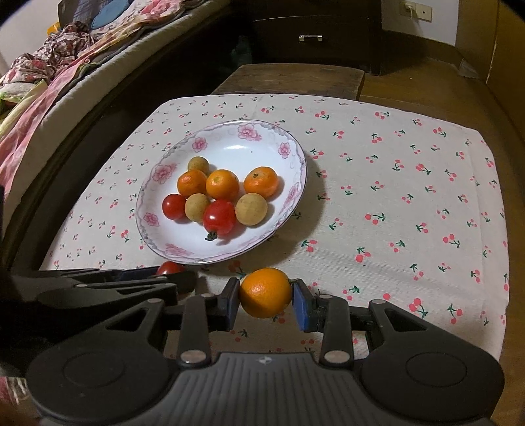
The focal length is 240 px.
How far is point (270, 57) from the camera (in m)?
0.859
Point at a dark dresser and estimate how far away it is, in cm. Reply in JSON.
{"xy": [312, 31], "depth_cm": 70.4}
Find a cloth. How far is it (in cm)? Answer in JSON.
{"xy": [398, 216], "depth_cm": 20.6}
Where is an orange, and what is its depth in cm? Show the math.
Pixel: (265, 292)
Endpoints: (255, 271), (275, 315)
Size in pixels = √((275 − 255)² + (315 − 271)²) = 48 px
True size ≈ 2.8 cm
Depth = focal length × true size ÷ size in pixels = 240 × 2.8 ÷ 48 = 14.0 cm
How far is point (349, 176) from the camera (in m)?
0.242
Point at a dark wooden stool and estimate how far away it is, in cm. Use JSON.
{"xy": [298, 79], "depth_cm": 39.0}
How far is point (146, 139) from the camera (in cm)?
37.3
